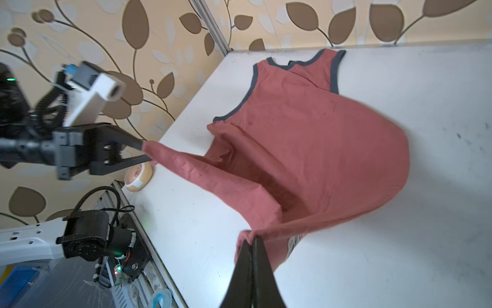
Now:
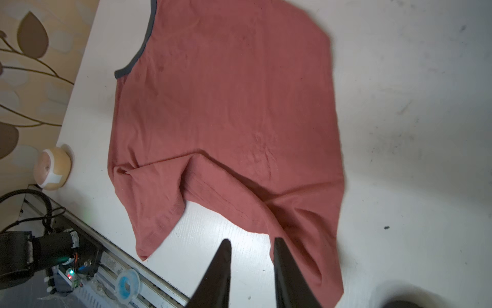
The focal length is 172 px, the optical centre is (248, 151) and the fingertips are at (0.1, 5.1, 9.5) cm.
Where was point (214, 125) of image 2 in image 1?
[289, 174]
